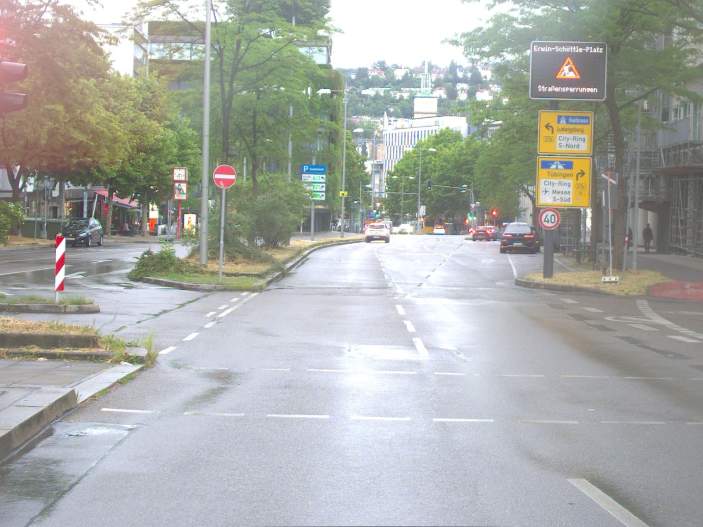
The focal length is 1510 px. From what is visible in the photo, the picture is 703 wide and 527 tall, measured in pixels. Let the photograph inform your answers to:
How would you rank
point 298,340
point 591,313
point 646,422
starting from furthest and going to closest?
point 591,313
point 298,340
point 646,422

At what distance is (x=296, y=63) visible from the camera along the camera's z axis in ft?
162

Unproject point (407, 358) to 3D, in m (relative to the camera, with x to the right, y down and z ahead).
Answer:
(0.69, 1.17, 18.77)

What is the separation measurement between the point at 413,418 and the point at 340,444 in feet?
6.16

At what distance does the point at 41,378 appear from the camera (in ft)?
48.7

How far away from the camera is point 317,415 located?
12732 mm

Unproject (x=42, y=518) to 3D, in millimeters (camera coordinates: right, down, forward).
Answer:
(-1667, 1371, 8155)

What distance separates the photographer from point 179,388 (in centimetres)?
1461

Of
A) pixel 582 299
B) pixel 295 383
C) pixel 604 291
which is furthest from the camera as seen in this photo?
pixel 604 291

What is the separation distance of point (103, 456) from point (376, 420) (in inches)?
111

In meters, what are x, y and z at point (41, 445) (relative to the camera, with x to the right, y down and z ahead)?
(-2.24, 1.30, 10.88)

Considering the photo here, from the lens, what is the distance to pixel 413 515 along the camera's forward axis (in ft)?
27.5

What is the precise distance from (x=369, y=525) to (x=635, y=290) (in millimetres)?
30054

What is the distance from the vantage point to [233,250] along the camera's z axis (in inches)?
1912

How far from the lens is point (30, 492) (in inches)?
354

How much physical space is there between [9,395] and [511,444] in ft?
13.3

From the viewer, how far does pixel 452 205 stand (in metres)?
42.0

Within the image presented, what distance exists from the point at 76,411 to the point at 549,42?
3070 cm

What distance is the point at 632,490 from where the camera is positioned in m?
9.16

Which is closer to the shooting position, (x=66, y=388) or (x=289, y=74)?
(x=66, y=388)

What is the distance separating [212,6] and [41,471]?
125ft

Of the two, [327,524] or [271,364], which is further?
[271,364]

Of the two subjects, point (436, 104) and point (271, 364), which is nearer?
point (271, 364)
